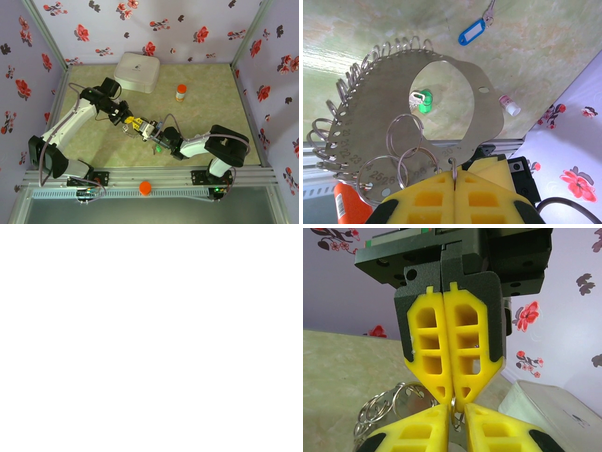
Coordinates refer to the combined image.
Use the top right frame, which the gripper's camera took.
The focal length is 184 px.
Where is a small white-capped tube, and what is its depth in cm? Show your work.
Location: (509, 106)
Edges: (500, 96), (517, 113)
Apparent size = sqrt((517 - 500)^2 + (113 - 96)^2) = 24 px
Actual size: about 5.5 cm
Distance = focal length * actual size / apparent size = 184 * 5.5 / 24 = 42.2 cm
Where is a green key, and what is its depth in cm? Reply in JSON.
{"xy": [426, 101], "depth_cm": 31.1}
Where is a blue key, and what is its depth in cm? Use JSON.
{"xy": [471, 31], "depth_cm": 27.4}
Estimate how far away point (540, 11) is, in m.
0.33
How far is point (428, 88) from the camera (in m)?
0.30
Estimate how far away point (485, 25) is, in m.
0.28
